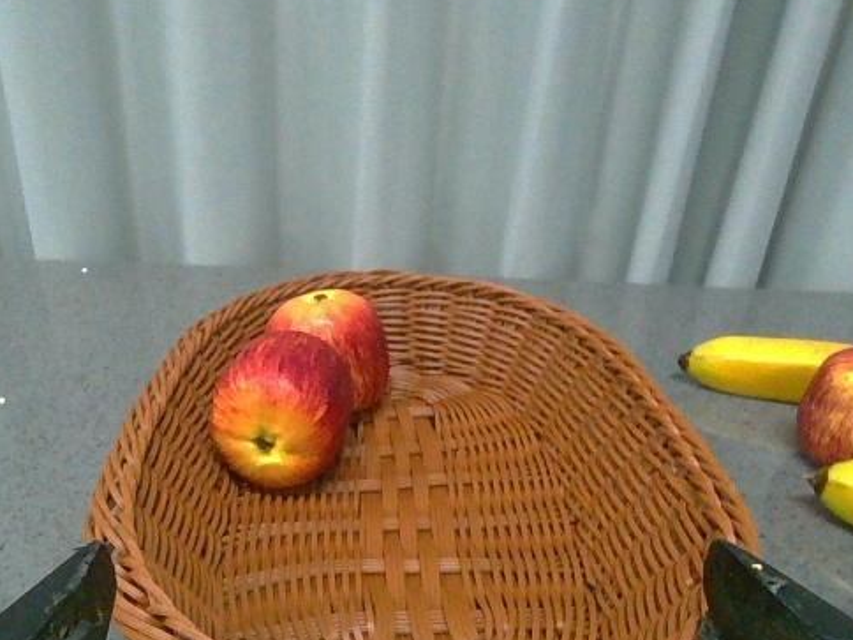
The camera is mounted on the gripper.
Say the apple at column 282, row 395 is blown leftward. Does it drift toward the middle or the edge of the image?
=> the edge
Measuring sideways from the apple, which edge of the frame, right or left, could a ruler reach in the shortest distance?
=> left
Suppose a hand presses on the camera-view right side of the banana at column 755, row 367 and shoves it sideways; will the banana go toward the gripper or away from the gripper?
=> toward the gripper
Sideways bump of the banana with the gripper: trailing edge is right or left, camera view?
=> left
